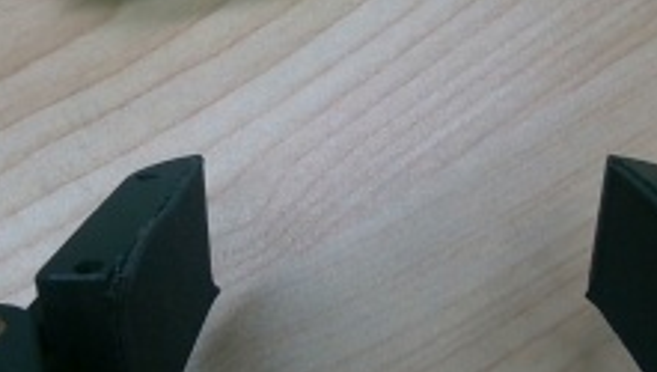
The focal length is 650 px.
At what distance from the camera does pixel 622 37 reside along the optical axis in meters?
0.139

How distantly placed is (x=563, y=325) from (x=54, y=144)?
0.102 metres

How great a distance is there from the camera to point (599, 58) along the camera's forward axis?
13.7 cm

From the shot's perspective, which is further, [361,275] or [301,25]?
[301,25]

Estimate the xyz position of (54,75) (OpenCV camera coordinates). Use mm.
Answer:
(-58, -23, 139)

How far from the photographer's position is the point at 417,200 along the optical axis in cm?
12.2

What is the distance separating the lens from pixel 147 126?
0.132m

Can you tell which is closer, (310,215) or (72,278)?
(72,278)

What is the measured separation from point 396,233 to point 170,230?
4.8cm

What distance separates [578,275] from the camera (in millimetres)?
113

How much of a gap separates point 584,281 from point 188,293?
68 millimetres

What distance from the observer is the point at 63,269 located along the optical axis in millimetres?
70

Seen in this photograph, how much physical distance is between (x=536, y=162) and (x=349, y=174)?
37 mm

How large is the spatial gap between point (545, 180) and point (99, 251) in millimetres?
84

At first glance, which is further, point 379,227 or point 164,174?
point 379,227

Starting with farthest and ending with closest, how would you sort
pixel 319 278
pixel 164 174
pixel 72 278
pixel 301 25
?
pixel 301 25, pixel 319 278, pixel 164 174, pixel 72 278

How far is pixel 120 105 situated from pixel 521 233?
0.084 metres

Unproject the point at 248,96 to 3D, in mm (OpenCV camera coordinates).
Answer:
(-16, -18, 135)

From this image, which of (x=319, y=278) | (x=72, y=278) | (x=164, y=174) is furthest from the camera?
(x=319, y=278)

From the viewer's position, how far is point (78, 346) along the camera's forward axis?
0.230ft

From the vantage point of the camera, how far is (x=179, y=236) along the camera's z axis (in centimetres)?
8.7

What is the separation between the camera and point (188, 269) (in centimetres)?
9.0

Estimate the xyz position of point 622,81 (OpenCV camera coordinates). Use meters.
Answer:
(0.062, -0.022, 0.133)
